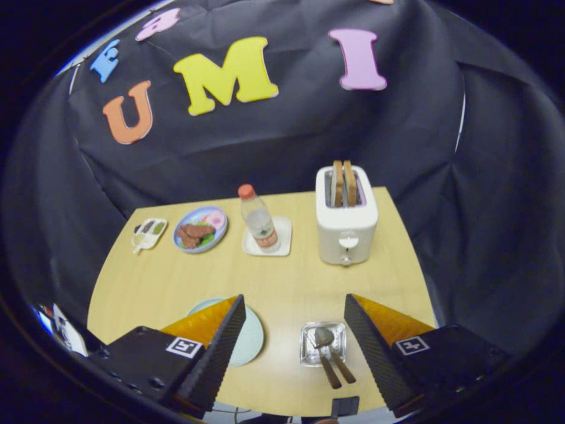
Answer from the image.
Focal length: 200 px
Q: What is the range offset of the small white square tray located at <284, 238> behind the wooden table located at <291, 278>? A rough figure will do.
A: 9 centimetres
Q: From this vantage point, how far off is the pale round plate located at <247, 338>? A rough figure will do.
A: 34 centimetres
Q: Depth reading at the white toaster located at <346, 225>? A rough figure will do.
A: 34 centimetres
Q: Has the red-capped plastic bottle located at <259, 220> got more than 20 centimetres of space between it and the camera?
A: yes
